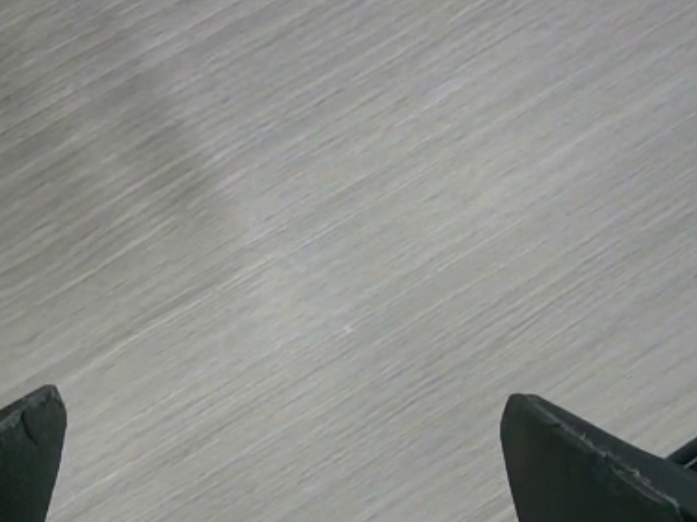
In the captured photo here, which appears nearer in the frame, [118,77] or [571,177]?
[118,77]

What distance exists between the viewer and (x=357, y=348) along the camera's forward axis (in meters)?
0.361

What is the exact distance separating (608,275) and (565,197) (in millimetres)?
52

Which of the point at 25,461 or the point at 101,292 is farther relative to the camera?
the point at 101,292

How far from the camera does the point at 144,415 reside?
0.334 m

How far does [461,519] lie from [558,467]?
301 millimetres

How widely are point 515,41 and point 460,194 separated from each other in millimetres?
76

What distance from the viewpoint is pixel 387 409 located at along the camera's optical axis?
0.372 meters

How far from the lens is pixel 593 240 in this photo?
0.390 meters

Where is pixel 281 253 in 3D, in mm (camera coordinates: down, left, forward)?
(-3, 32, 341)

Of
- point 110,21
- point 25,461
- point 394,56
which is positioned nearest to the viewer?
point 25,461

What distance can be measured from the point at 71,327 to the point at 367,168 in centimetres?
15.3

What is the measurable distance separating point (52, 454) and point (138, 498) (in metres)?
0.225

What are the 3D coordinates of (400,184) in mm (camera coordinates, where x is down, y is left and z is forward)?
(-36, -24, 352)

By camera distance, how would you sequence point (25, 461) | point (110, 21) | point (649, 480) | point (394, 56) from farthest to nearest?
point (394, 56) → point (110, 21) → point (25, 461) → point (649, 480)

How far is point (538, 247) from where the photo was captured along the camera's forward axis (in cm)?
38.1

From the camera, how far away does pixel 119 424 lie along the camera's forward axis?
13.04 inches

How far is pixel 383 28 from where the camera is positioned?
0.337 m

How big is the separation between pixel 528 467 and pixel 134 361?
23.5 cm

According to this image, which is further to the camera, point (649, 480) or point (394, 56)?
point (394, 56)

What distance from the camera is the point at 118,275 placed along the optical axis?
0.320 meters

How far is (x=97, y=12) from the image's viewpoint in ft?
0.984

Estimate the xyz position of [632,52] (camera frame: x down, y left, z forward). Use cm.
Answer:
(-10.3, -14.1, 37.7)
